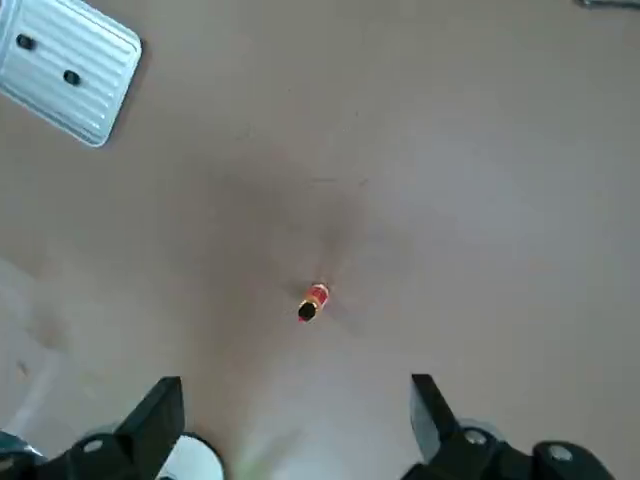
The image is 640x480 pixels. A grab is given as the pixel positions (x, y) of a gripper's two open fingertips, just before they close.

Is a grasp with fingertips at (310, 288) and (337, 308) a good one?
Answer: No

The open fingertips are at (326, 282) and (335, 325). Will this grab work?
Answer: No

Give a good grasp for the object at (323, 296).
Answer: [[299, 295], [325, 314]]

